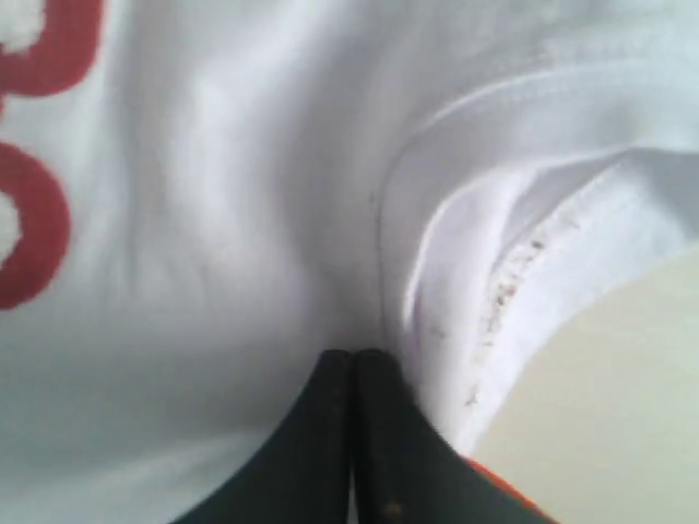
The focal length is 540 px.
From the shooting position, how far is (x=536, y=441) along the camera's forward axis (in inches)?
5.19

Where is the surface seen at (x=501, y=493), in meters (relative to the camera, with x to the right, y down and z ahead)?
(0.019, 0.031, 0.067)

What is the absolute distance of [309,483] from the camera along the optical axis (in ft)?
0.227

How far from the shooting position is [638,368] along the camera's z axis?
13.1cm

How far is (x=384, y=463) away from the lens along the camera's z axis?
0.244 ft

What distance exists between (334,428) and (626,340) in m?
0.083

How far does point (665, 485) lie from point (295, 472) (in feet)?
0.354

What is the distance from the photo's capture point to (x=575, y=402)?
0.430 ft

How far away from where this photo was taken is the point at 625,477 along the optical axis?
0.434 ft

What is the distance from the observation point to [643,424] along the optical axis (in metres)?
0.132

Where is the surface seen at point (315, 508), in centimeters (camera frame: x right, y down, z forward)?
(-0.4, 3.1, 6.3)

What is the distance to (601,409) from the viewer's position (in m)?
0.131

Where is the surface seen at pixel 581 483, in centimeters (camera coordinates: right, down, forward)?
(5.7, 5.9, 13.2)

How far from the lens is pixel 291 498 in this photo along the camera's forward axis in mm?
65

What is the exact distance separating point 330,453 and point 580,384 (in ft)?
0.262
